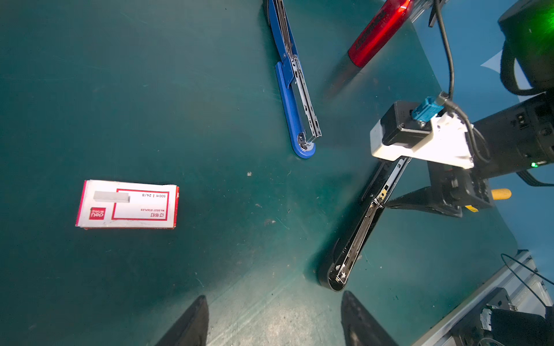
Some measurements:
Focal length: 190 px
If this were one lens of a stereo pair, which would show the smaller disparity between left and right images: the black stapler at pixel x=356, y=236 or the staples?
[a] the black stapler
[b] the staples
[a] the black stapler

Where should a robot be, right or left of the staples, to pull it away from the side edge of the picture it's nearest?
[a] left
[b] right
[b] right

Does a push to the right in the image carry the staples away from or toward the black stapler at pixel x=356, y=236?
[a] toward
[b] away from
[a] toward

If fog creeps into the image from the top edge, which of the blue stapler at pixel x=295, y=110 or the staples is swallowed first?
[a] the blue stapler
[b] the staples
[a] the blue stapler

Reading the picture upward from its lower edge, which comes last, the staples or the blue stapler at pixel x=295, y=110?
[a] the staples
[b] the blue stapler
[b] the blue stapler

